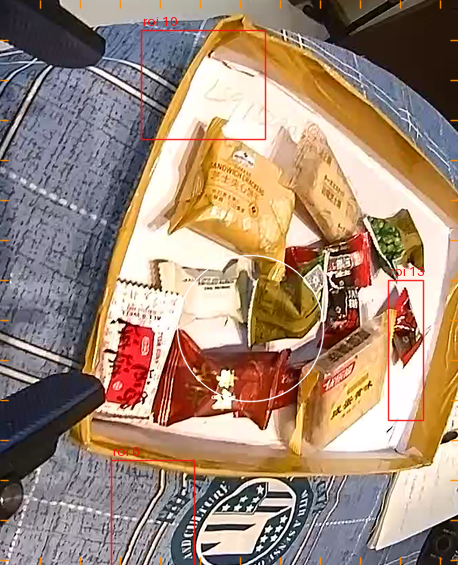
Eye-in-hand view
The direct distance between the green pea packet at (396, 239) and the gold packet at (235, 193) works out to 147 mm.
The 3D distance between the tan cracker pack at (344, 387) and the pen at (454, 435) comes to 267 mm.
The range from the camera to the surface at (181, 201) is 204 mm.
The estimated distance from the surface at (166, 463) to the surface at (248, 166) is 149 mm.
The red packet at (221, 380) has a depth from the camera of 206 mm.
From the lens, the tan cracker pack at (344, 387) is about 251 mm away.
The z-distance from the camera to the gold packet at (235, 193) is 198 mm.
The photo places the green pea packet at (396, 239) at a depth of 286 mm.
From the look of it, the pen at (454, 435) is 408 mm from the camera.
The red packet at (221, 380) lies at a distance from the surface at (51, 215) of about 114 mm.
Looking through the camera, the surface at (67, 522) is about 198 mm away.
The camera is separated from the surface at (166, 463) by 182 mm.
